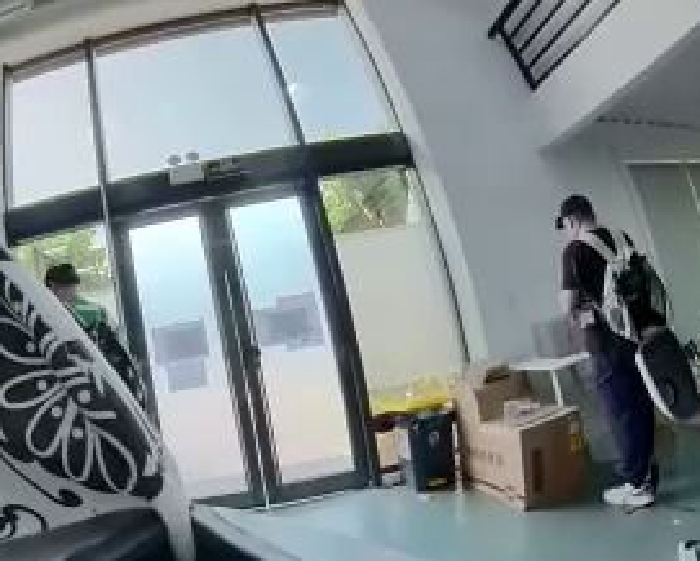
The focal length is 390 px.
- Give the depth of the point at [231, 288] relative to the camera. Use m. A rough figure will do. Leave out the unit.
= 2.7
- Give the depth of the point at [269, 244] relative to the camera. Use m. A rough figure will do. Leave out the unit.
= 2.8
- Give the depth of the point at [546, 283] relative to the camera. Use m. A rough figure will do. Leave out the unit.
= 3.1
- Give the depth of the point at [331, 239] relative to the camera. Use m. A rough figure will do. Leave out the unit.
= 2.9
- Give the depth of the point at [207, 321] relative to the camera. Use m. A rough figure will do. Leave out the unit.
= 2.6
